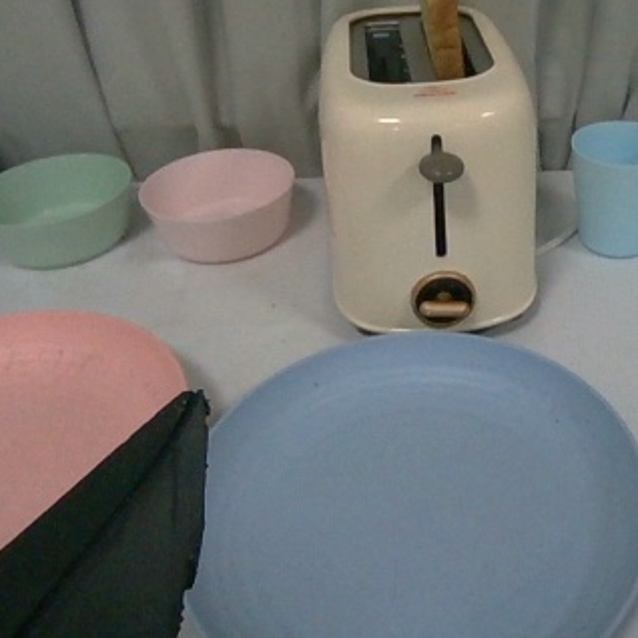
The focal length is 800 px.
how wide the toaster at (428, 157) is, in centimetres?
12.7
